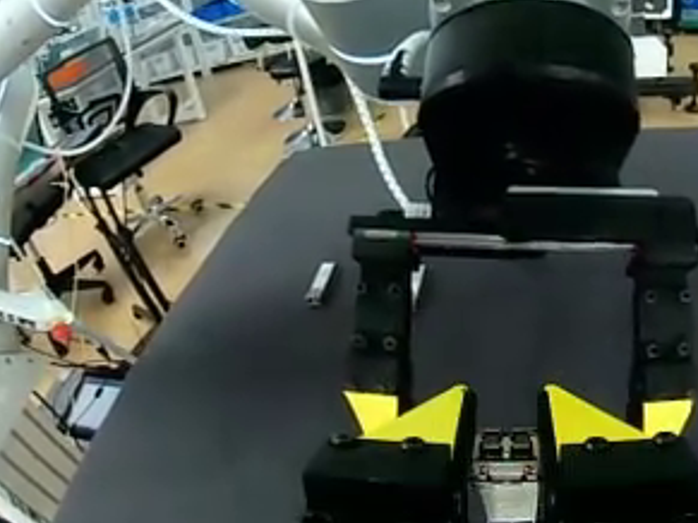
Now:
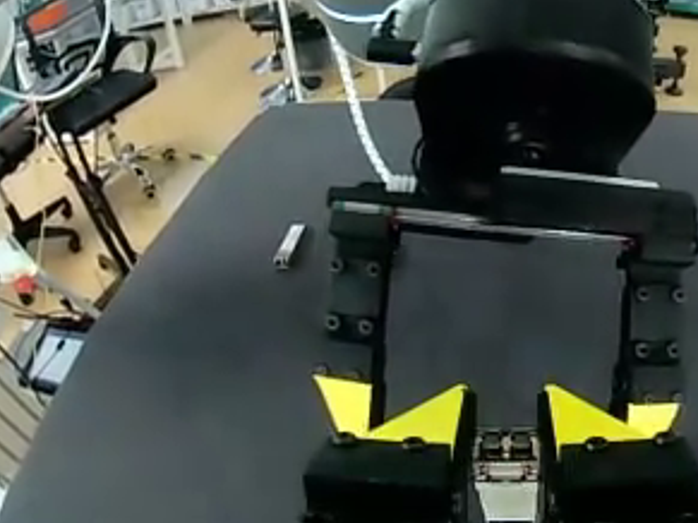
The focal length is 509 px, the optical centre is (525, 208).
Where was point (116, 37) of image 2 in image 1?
[137, 91]
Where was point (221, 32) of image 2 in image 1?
[242, 82]
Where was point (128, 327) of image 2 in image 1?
[163, 367]
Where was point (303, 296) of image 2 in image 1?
[334, 325]
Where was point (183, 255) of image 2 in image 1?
[215, 297]
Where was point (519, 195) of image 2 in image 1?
[525, 212]
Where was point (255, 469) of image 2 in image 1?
[292, 493]
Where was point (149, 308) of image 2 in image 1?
[184, 347]
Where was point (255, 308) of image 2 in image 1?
[288, 342]
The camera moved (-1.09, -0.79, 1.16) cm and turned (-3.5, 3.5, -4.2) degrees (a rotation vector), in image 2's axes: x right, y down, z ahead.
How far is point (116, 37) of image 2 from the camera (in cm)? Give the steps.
In image 1: (137, 91)
Lens distortion: too large to triangulate
Depth by eye ~ 161.4 cm
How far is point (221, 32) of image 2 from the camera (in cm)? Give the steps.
In image 1: (242, 82)
Lens distortion: too large to triangulate
Depth by eye ~ 338.0 cm
